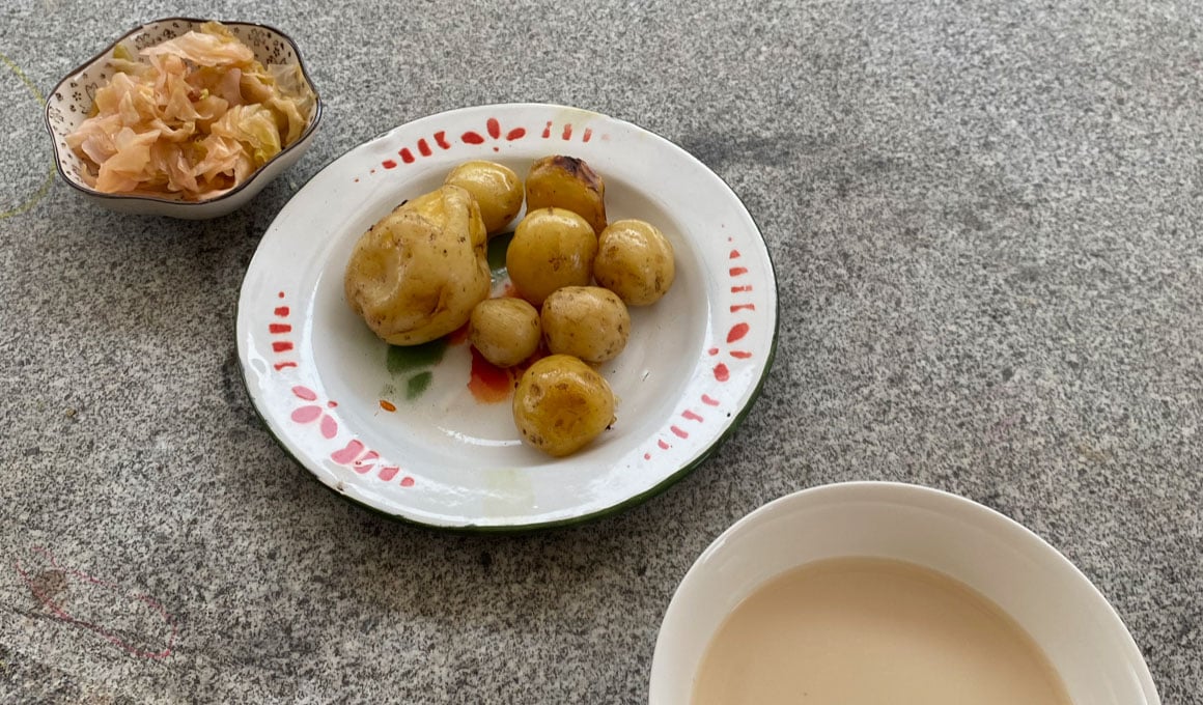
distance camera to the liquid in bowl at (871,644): 0.358 m
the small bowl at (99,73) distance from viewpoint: 0.546 m
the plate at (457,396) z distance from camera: 0.485 m
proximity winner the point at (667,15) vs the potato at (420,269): The potato at (420,269)
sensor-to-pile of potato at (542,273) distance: 0.488 m
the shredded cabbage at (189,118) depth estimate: 0.527 m
